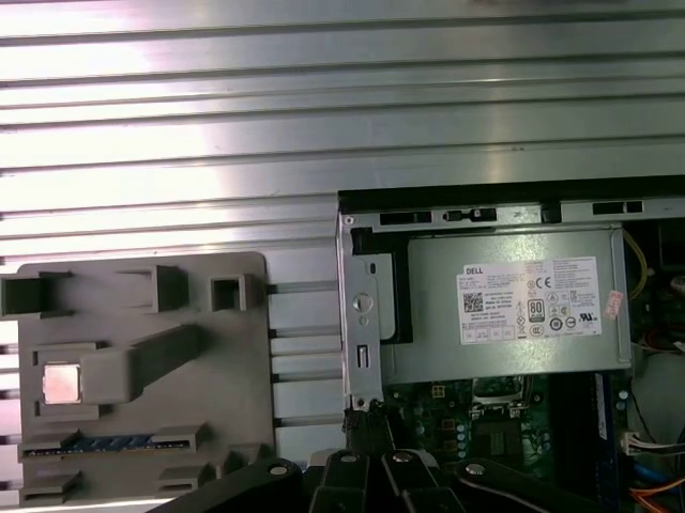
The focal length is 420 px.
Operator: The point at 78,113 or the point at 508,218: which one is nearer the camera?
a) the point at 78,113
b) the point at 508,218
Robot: b
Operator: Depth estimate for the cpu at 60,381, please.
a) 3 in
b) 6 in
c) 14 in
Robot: c
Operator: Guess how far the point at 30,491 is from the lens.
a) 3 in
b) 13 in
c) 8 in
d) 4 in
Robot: b
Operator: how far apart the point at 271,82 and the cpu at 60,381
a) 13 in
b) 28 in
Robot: a
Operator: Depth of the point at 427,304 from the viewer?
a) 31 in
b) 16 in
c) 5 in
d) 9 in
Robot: d
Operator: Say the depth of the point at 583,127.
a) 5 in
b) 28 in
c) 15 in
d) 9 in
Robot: c
